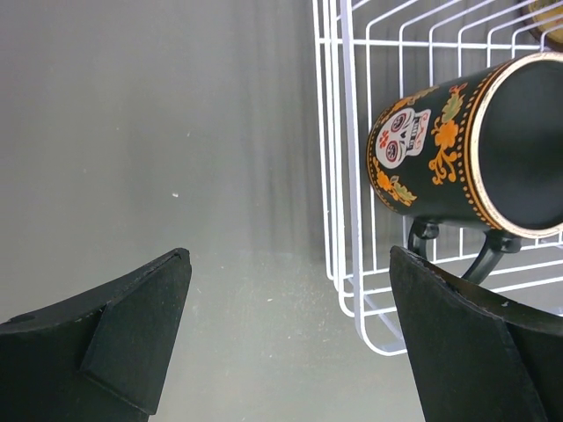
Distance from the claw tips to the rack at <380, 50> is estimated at 23.6 cm.
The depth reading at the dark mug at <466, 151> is 18.0 cm.
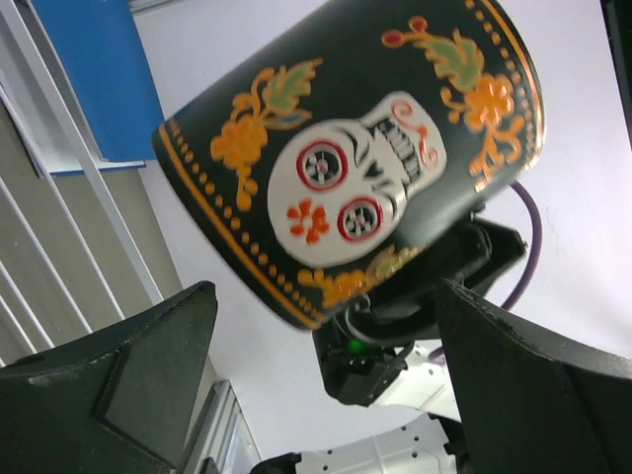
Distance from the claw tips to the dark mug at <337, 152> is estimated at 5.8 cm.
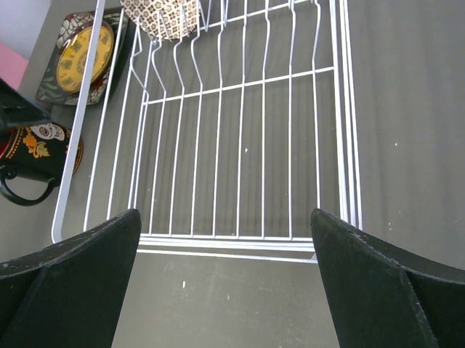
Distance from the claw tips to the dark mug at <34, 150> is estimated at 40.2 cm.
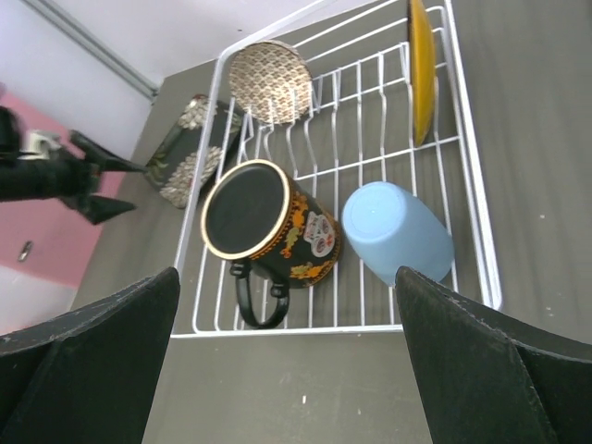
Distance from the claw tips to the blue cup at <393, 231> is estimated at 13.4 cm.
